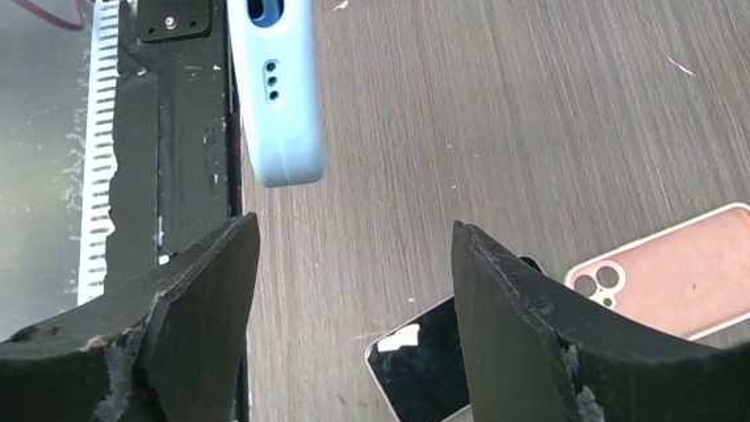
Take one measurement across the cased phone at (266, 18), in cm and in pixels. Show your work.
True size ≈ 1.2 cm
Edges: (229, 20), (311, 16)
Size in the image = sqrt((311 - 229)^2 + (20 - 16)^2) = 82 px
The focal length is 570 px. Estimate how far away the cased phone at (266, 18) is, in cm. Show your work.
Depth = focal length * true size / size in the image = 570 * 1.2 / 82 = 8.3 cm
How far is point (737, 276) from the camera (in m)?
0.408
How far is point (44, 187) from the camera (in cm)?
49.1
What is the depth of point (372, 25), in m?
0.511
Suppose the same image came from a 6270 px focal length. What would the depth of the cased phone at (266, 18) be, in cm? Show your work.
Depth = focal length * true size / size in the image = 6270 * 1.2 / 82 = 91.8 cm
